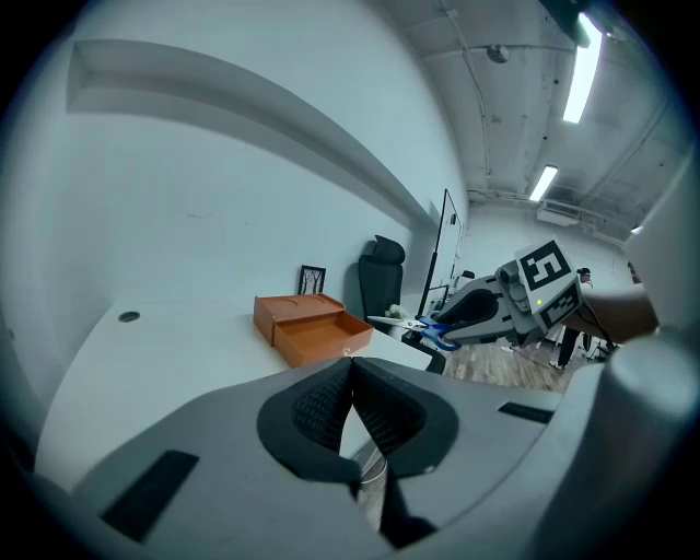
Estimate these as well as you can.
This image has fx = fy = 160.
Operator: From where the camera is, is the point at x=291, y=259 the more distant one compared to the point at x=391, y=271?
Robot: no
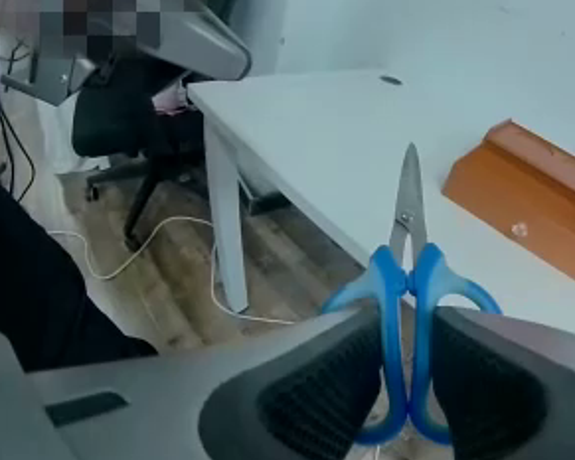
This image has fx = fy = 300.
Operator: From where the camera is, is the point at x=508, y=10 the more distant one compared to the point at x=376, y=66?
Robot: no
